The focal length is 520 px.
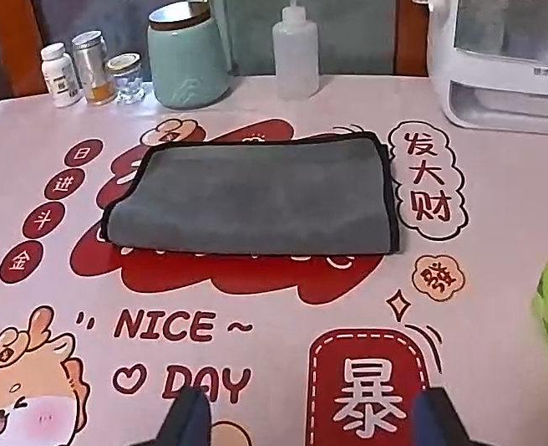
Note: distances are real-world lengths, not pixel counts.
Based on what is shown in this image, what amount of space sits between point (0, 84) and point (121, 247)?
0.627 metres

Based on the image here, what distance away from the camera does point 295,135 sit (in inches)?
25.37

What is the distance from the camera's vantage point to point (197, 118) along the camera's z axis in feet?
2.300

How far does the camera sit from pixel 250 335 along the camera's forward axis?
1.392 feet

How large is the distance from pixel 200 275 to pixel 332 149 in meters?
0.221

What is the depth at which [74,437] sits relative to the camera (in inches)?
14.26

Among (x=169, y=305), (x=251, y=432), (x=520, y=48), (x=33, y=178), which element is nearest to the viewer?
(x=251, y=432)

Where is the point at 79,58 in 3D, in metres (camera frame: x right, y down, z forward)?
(-0.301, -0.256, 0.723)

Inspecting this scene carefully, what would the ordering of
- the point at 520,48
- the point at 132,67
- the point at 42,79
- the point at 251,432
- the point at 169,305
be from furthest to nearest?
the point at 42,79 > the point at 132,67 > the point at 520,48 > the point at 169,305 > the point at 251,432

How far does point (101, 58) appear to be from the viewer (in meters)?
0.733

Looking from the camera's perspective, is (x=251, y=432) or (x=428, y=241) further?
(x=428, y=241)

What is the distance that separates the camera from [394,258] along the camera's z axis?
0.473 metres

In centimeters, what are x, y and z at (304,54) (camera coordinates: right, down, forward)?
(3.9, -23.2, 67.8)

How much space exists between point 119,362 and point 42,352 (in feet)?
0.269

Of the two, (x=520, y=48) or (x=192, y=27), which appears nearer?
(x=520, y=48)

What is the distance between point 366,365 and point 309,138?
0.329m

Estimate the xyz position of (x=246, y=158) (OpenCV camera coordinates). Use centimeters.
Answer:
(-3.2, -7.5, 59.4)

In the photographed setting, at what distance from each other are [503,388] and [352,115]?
42.2 cm

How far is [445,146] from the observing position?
1.981 feet

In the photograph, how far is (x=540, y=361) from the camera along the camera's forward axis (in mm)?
372

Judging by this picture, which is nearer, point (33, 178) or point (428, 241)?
point (428, 241)

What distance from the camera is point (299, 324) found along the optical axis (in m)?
0.428

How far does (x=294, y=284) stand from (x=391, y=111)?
32.9cm
